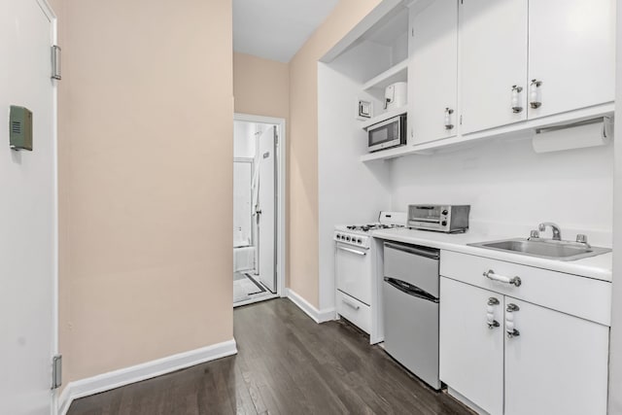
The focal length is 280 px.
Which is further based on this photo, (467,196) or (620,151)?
(467,196)

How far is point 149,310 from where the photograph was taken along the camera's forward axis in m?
1.89

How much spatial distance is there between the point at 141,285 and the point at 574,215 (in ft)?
8.72

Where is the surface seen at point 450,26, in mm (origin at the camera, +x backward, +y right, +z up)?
(-1877, 926, 1201)

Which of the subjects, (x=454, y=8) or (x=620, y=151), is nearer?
(x=620, y=151)

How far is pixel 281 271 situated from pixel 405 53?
2684 millimetres

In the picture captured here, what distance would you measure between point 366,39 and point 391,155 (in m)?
1.32

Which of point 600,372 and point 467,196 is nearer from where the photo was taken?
point 600,372

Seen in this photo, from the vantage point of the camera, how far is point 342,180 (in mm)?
2816

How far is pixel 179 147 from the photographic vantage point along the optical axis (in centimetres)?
196

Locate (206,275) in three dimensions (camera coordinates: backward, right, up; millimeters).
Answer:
(-2064, -763, -497)

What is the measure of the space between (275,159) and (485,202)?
227 centimetres

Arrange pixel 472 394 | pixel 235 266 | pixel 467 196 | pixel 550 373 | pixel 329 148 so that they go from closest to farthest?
1. pixel 550 373
2. pixel 472 394
3. pixel 467 196
4. pixel 329 148
5. pixel 235 266

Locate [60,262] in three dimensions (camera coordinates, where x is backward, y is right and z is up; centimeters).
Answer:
(-156, -138, -30)

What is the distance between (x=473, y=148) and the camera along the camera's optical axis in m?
2.16

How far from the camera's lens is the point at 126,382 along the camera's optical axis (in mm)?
1812

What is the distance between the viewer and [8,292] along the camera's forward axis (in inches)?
41.3

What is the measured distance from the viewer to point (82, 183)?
169cm

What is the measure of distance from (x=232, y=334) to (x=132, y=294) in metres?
0.81

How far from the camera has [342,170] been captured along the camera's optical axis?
111 inches

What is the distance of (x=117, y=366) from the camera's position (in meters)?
1.80

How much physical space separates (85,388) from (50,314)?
24.9 inches

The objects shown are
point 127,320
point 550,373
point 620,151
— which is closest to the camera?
point 620,151
